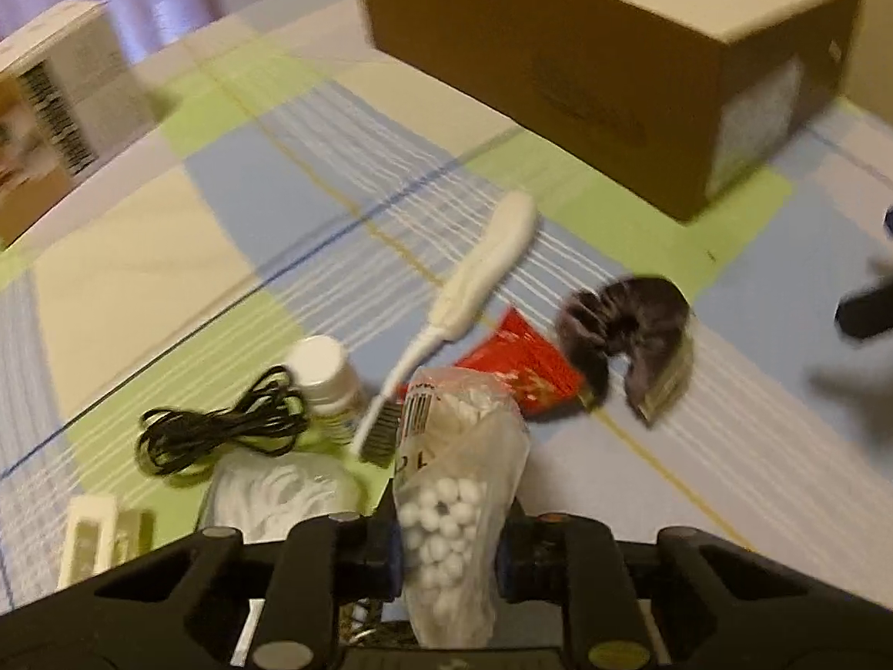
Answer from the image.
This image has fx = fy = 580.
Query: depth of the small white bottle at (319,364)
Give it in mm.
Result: 219 millimeters.
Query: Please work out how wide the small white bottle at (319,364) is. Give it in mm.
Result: 24 millimeters.
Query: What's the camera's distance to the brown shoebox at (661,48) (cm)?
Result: 23.7 centimeters.
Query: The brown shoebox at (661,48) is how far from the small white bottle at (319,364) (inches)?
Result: 8.5 inches.
